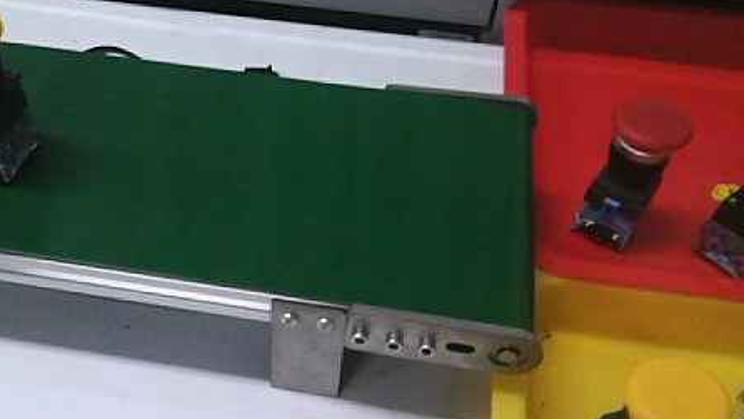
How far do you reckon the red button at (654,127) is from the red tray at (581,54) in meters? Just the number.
0.185

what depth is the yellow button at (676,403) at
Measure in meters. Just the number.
0.304

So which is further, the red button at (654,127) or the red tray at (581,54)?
red tray

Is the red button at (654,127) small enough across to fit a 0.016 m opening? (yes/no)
No

